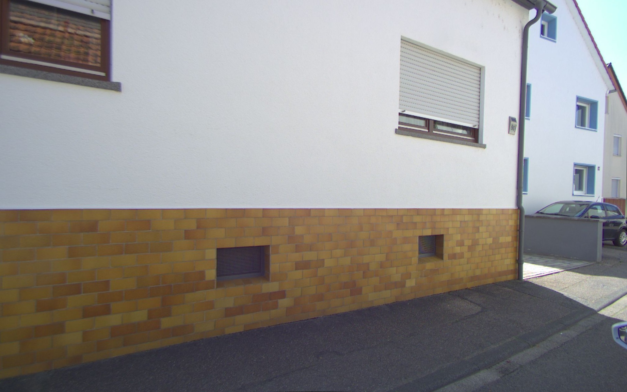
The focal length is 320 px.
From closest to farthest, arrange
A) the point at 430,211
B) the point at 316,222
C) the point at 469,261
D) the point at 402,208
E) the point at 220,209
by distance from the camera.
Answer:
the point at 220,209, the point at 316,222, the point at 402,208, the point at 430,211, the point at 469,261

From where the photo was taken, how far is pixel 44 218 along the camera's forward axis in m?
2.54

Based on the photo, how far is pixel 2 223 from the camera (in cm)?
242

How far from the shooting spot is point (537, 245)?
9.32 m

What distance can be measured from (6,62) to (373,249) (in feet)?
13.0

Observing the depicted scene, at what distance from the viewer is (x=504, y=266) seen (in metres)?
5.88

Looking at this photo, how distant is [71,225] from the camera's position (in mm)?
2637

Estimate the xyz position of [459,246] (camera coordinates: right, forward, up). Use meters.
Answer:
(2.34, 5.23, -0.75)

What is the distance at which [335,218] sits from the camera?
3990mm

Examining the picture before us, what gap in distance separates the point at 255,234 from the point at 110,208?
4.43 ft

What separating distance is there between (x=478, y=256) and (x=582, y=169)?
13937 mm

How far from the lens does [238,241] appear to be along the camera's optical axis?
3324mm

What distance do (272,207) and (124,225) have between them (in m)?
1.42

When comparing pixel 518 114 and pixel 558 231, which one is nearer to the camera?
pixel 518 114

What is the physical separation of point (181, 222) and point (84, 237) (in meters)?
0.75

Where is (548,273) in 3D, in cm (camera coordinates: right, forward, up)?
(481, 666, -150)

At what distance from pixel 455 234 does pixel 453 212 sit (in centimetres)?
34

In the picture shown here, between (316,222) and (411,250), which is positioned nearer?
(316,222)

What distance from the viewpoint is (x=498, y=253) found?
227 inches

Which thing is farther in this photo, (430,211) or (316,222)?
(430,211)

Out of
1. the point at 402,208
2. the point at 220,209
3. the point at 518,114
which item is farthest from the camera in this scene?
the point at 518,114

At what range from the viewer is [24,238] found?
2.47 meters

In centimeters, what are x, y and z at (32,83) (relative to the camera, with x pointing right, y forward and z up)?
(-220, 250, 86)
